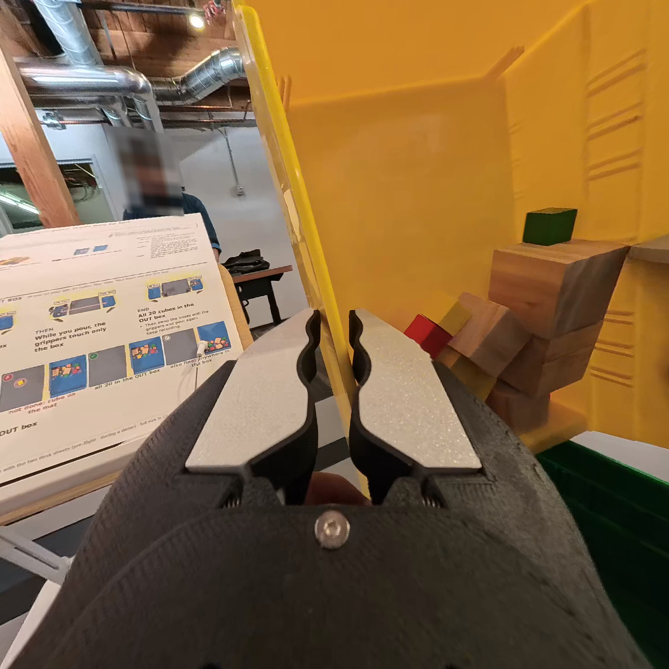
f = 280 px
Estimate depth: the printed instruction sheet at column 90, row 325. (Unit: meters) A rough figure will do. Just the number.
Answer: 0.29
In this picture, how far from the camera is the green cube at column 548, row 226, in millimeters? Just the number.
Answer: 184
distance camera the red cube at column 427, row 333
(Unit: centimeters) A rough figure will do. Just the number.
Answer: 18
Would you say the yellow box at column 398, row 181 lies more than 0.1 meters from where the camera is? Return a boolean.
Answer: True
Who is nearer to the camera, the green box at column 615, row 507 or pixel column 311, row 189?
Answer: pixel column 311, row 189
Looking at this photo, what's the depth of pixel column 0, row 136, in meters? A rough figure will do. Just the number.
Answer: 2.63
